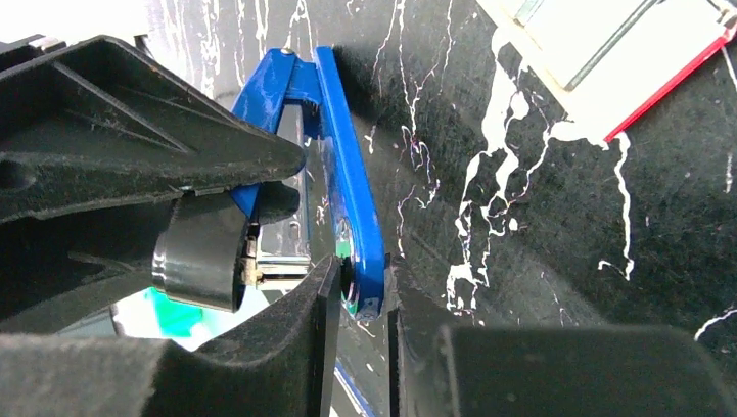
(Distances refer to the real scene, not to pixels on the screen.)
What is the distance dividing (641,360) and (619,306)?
0.120 m

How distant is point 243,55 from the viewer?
13.30 inches

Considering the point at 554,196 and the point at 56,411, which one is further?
the point at 554,196

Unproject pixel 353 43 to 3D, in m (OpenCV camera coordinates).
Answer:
(-0.007, -0.081, 0.217)

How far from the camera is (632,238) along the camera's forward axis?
12.6 cm

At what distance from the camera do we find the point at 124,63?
0.153 metres

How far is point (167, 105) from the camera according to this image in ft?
0.507

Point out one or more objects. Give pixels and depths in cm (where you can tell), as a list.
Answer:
- blue lid (344, 187): 15.6 cm
- silver rail (284, 252)

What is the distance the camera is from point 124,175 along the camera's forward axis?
0.125 m

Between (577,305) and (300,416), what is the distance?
0.110 metres

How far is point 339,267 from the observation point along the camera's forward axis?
0.151 m

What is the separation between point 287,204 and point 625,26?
12.1 cm

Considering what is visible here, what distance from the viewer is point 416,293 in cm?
10.5

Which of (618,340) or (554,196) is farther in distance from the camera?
(554,196)

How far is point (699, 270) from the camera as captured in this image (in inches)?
4.46

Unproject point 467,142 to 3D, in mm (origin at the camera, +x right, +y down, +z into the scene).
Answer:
(39, -26, 171)

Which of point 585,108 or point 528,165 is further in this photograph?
point 528,165

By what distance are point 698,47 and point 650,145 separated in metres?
0.031
